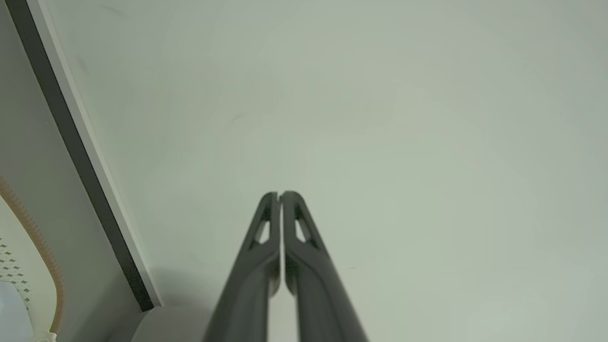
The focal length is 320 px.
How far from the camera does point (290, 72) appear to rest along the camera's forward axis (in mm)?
563

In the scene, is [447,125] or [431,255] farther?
[431,255]

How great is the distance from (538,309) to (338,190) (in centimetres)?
63.8

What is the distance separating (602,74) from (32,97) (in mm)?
1026

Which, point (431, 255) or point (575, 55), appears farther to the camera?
point (431, 255)

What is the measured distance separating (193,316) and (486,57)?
779mm

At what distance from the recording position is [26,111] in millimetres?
518

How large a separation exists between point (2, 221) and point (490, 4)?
767 mm

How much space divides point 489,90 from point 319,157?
1.056 feet

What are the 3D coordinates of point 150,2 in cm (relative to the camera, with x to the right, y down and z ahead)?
(-25.6, -28.3, 50.3)

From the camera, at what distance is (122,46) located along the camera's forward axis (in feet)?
1.748

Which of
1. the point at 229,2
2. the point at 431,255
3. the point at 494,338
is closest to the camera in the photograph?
the point at 229,2

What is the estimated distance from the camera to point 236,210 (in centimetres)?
69.8

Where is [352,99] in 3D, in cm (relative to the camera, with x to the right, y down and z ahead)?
(8.8, -13.1, 58.8)

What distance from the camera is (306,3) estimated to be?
1.682 feet

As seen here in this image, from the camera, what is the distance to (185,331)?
0.654 metres

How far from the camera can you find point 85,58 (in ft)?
1.771

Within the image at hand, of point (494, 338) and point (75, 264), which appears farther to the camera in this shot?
point (494, 338)

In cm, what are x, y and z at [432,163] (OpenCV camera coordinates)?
(25.3, -1.4, 65.1)

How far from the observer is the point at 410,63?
56.2 cm

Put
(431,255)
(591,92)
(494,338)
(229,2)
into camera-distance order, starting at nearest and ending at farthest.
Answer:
(229,2), (591,92), (431,255), (494,338)

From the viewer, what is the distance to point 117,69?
551 millimetres

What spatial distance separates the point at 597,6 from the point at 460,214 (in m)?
0.424
